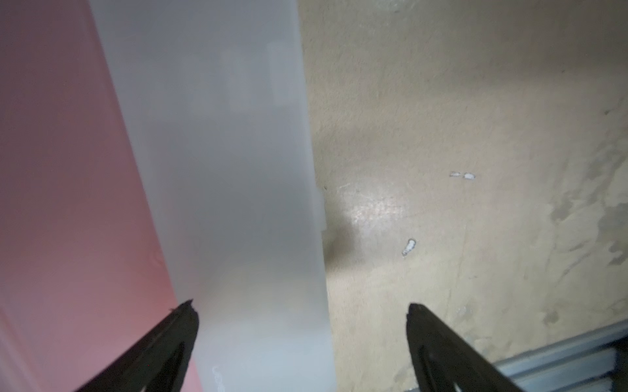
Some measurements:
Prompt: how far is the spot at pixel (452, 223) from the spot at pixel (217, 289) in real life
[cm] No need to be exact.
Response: about 14 centimetres

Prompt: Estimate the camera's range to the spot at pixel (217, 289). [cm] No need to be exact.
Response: about 12 centimetres

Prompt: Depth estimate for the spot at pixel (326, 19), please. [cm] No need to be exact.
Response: about 10 centimetres

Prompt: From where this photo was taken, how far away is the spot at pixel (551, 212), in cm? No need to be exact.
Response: about 14 centimetres

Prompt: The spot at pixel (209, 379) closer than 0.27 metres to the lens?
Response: yes

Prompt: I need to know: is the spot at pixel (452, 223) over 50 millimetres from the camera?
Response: yes

